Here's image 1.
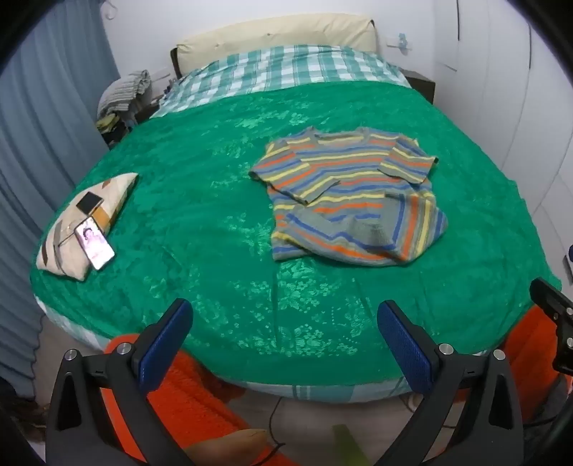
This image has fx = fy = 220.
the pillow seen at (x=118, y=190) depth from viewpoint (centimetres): 51
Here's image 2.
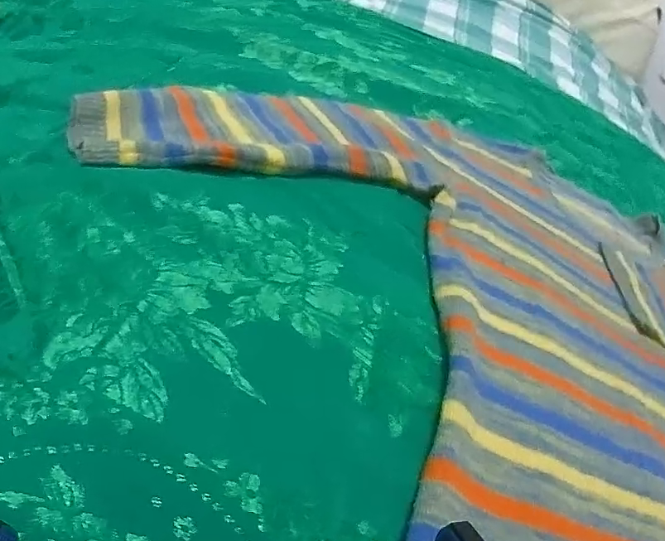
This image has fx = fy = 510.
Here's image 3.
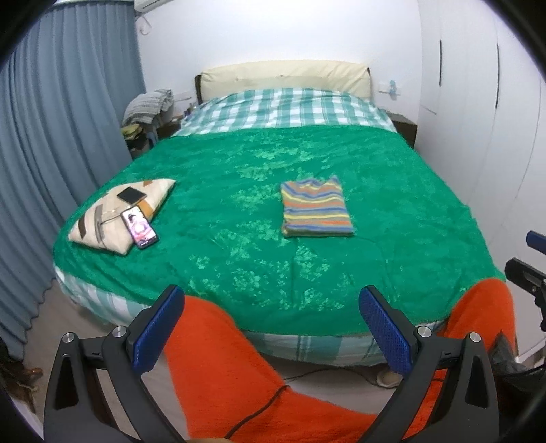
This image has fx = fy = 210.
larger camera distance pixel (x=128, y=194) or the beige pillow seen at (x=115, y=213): pixel (x=128, y=194)
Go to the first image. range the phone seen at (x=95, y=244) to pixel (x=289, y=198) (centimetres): 49
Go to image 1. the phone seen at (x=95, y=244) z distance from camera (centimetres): 40
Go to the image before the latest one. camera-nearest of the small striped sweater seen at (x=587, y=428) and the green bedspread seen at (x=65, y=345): green bedspread
